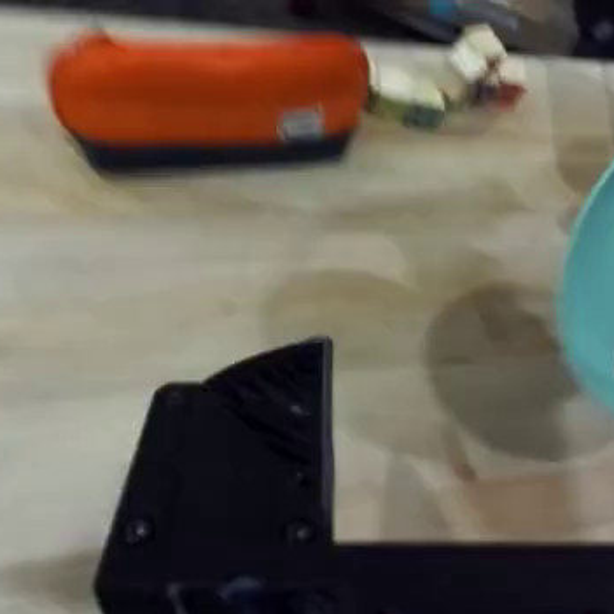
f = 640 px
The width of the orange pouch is 93 millimetres.
